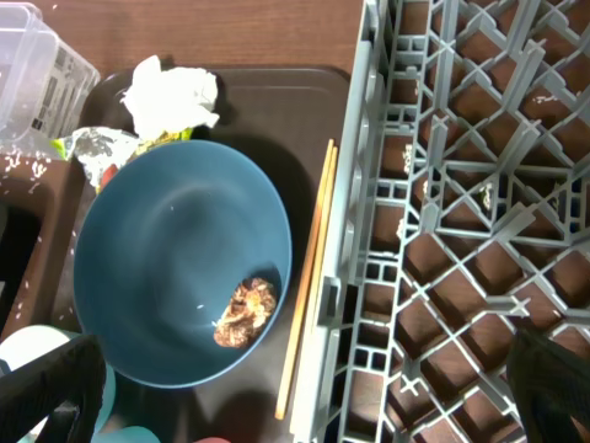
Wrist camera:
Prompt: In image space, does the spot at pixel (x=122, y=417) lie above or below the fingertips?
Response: The spot at pixel (x=122, y=417) appears below the fingertips in the image.

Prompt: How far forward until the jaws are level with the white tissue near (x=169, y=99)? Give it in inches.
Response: Something like 13.1 in.

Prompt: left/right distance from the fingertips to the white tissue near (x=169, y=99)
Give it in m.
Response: Roughly 0.137 m to the left for the white tissue near (x=169, y=99).

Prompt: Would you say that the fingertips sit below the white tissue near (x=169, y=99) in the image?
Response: Yes.

